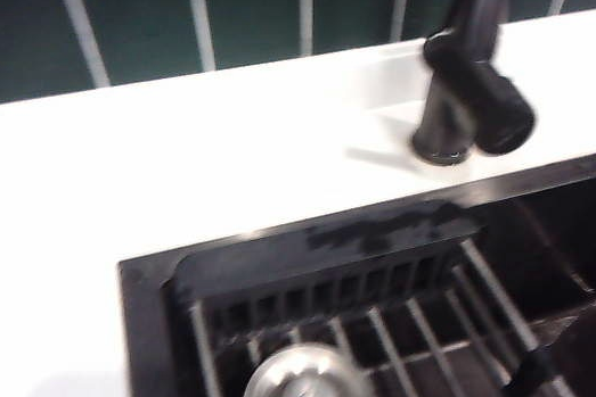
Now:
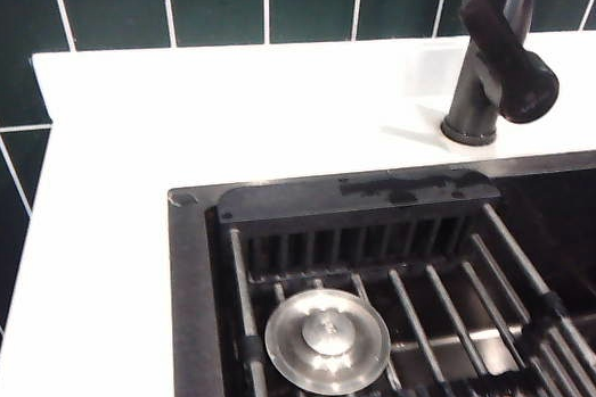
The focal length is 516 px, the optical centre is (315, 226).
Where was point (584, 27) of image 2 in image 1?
[560, 12]
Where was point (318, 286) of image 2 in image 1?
[294, 339]
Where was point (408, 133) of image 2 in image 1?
[376, 155]
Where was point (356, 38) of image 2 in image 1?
[311, 52]
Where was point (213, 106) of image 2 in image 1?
[159, 144]
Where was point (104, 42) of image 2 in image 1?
[22, 92]
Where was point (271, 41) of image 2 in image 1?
[216, 67]
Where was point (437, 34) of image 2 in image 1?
[400, 38]
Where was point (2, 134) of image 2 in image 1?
out of view
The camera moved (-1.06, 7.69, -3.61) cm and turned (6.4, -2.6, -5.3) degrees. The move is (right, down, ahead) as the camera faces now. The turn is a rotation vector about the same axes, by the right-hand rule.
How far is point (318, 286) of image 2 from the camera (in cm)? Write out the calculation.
In image 1: (294, 339)
Lens distortion: small
With the camera's turn undone = (294, 339) rotated by (-6.4, 2.6, 5.3) degrees = (304, 399)
Disparity in y = 399 − 286 = 113 px
Pixels from centre = 399 − 226 = 173 px
Depth = (focal length × move down − pixels from centre × move ahead) / disparity = (516 × 7.69 − 173 × (-3.61)) / 113 = (3968.04 − (-624.53)) / 113 = 4592.57 / 113 = 40.6 cm
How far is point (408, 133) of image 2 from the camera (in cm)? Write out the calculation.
In image 1: (376, 155)
Lens distortion: small
With the camera's turn undone = (376, 155) rotated by (-6.4, 2.6, 5.3) degrees = (403, 220)
Disparity in y = 220 − 133 = 87 px
Pixels from centre = 220 − 226 = -6 px
Depth = (focal length × move down − pixels from centre × move ahead) / disparity = (516 × 7.69 − (-6) × (-3.61)) / 87 = (3968.04 − 21.66) / 87 = 3946.38 / 87 = 45.4 cm
